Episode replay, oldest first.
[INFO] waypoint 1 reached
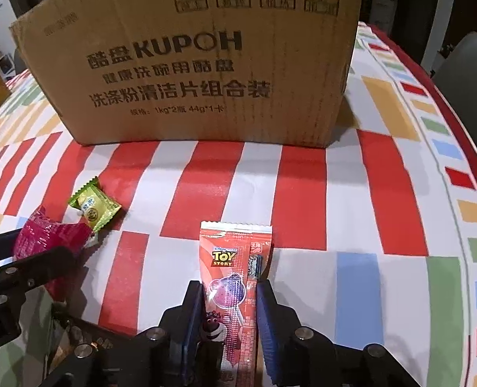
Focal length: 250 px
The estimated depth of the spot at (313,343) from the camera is 66 millimeters.
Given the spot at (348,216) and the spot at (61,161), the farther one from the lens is the spot at (61,161).
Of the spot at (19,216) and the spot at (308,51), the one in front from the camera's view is the spot at (308,51).
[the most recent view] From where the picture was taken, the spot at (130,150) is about 197 millimeters away.
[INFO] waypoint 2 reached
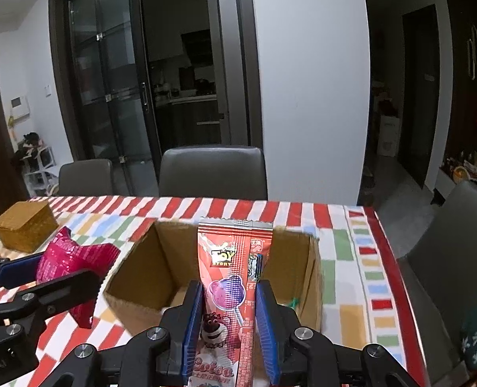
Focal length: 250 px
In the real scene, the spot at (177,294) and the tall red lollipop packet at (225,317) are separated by 328 millimeters, point to point.
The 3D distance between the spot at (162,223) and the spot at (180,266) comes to 84 millimeters.
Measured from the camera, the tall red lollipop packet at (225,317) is 107 millimeters away.
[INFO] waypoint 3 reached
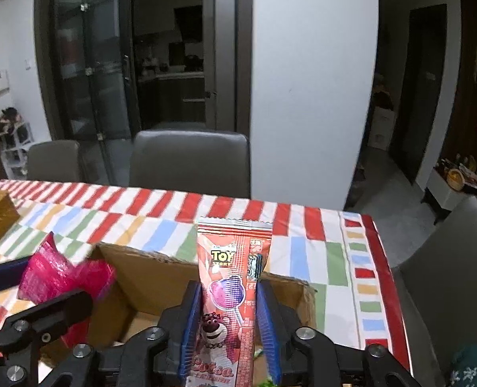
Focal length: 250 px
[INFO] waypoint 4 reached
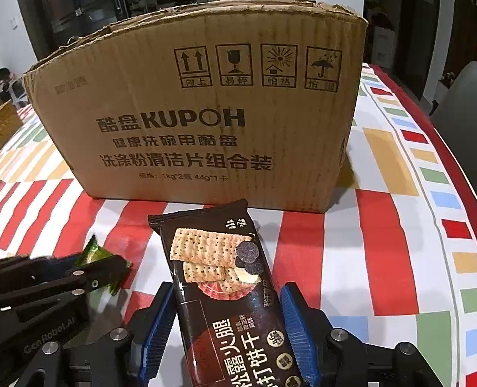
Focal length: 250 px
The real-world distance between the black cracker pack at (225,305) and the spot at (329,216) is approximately 124 millimeters.
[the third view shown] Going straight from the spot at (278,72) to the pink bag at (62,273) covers 1196 millimeters.
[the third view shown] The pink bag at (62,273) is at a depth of 109 millimeters.
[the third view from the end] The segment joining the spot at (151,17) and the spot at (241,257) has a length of 4114 millimeters.
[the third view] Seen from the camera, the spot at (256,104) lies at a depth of 1189 millimeters.
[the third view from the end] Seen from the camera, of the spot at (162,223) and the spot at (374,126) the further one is the spot at (374,126).
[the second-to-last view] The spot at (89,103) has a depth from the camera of 1456 millimeters.
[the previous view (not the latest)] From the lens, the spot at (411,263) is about 604 millimeters away.
